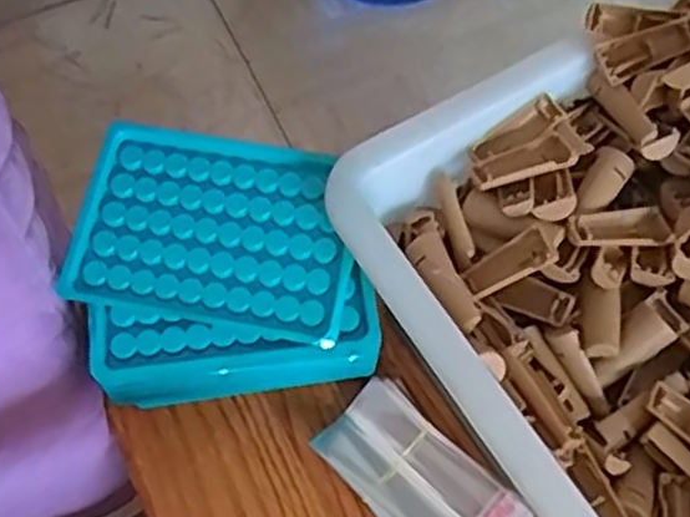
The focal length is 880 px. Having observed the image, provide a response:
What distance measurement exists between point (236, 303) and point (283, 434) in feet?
0.353

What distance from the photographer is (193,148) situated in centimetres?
43.1

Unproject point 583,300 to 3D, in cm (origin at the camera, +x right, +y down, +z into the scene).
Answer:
(11.4, 2.0, 43.4)

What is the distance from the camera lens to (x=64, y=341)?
1.366 feet

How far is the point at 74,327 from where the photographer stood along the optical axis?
42.6 cm

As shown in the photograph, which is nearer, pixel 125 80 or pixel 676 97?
pixel 676 97

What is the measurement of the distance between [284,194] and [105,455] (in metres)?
0.188

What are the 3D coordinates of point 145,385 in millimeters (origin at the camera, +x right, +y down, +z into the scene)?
(-94, 59, 409)

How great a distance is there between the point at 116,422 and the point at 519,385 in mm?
221

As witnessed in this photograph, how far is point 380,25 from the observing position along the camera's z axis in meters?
1.288

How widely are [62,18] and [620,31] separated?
39.56 inches

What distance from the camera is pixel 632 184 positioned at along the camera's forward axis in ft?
1.505

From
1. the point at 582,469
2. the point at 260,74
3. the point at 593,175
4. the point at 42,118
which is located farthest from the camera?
the point at 260,74

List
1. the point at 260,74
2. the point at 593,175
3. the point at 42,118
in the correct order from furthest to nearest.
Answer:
the point at 260,74, the point at 42,118, the point at 593,175

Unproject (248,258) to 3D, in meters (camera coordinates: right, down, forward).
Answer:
(-0.046, 0.000, 0.413)

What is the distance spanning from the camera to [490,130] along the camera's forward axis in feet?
1.451

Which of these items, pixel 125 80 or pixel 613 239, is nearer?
pixel 613 239

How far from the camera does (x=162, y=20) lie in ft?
4.143

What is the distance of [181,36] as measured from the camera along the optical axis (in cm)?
126.1

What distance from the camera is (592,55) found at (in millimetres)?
443

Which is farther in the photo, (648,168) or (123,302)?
(648,168)

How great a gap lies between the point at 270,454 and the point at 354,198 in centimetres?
15.6

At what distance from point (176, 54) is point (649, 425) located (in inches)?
39.01
